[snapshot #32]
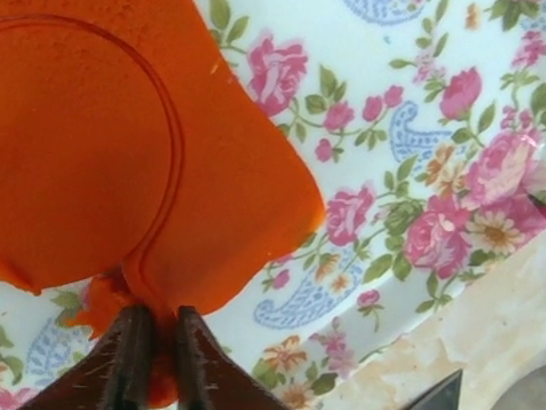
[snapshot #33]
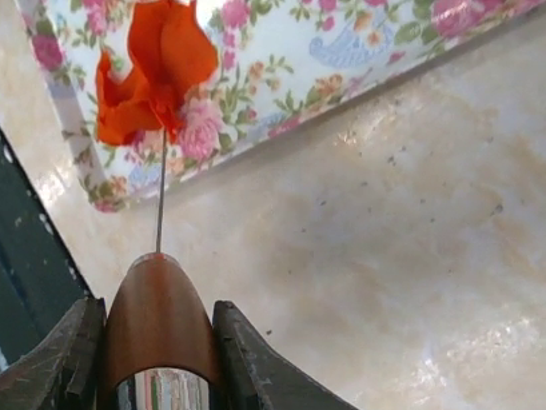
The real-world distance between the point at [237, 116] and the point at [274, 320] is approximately 4.6 inches.
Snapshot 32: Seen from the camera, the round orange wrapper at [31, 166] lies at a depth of 5.1 inches.
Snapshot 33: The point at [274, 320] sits 13.2 inches from the camera.
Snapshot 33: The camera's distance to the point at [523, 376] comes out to 11.2 inches.
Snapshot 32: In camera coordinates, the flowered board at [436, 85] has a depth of 7.3 inches.
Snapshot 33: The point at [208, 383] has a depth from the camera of 4.1 inches.
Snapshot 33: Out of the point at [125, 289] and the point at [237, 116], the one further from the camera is the point at [237, 116].
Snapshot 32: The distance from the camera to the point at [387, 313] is 8.1 inches.
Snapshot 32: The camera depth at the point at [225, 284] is 6.7 inches.
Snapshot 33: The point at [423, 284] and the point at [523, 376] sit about 2.3 inches from each other.
